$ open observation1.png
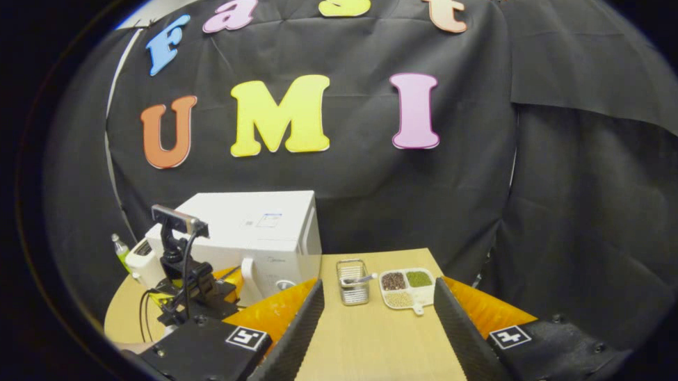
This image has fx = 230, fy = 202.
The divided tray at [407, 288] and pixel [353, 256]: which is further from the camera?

Pixel [353, 256].

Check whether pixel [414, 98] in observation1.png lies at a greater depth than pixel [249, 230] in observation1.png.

Yes.

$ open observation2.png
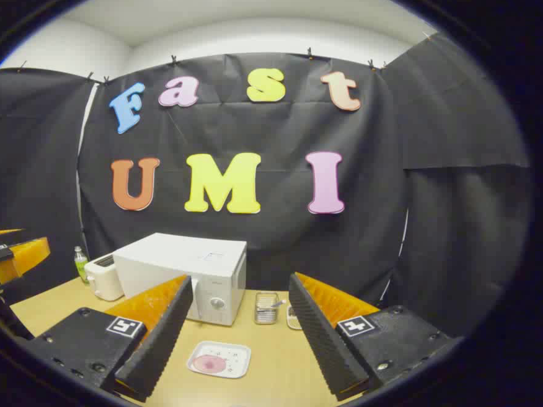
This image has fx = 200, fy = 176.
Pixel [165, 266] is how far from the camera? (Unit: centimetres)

Roughly 46.6 cm.

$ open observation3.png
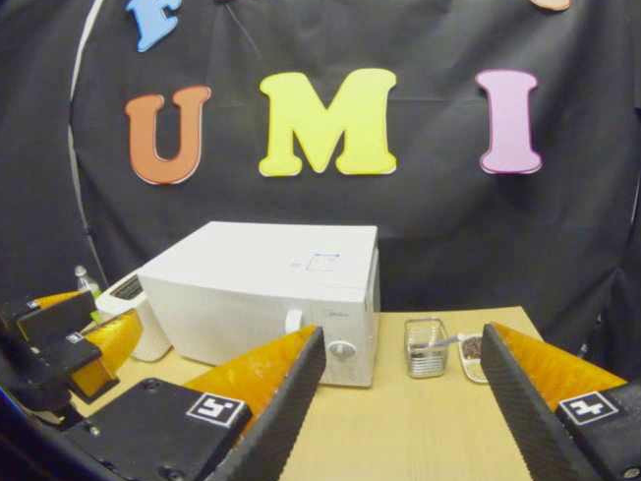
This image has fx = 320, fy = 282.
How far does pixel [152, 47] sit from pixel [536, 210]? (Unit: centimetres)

Roughly 124.3 cm.

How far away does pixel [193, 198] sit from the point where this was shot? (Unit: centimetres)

Roughly 86.1 cm.

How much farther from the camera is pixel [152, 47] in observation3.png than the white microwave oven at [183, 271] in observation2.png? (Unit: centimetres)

21.9 cm.

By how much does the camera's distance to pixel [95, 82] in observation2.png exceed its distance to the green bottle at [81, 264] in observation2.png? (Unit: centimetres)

Roughly 8.1 cm.

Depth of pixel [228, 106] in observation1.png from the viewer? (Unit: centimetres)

Roughly 68.1 cm.

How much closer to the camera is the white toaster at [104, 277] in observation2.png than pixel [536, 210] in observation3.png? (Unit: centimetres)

22.5 cm.

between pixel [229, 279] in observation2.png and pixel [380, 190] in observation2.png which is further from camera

Pixel [380, 190] in observation2.png.

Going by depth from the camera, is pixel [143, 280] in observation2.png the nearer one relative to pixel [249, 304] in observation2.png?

Yes.

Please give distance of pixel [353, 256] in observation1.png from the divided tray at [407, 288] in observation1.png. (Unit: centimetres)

Roughly 23.5 cm.

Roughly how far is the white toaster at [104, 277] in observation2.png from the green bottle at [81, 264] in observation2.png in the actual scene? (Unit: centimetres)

Roughly 18.1 cm.

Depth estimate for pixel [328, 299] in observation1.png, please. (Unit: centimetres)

Roughly 52.3 cm.

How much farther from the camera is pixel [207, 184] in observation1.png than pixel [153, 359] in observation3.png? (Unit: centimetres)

16.2 cm.

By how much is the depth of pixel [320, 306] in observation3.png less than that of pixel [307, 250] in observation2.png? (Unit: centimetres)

42.7 cm.

